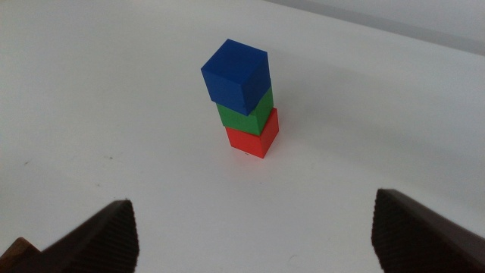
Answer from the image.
in my own camera frame should I move up or down so I'm pointing straight at the blue cube located at (235, 69) Up.
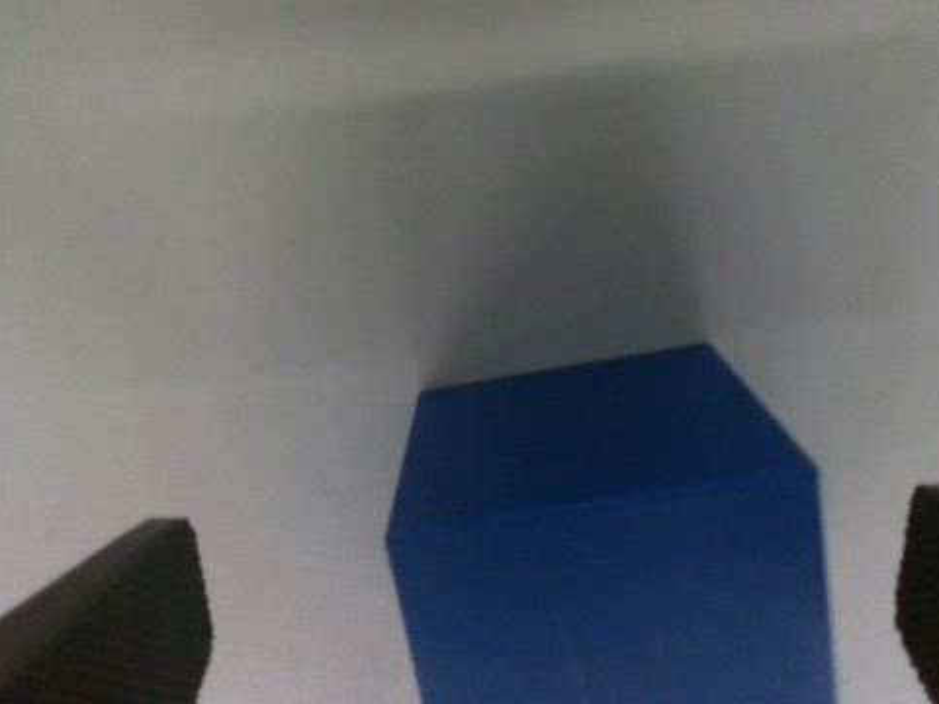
in my own camera frame should I move up or down so I'm pointing straight at the blue cube located at (607, 544) Up.
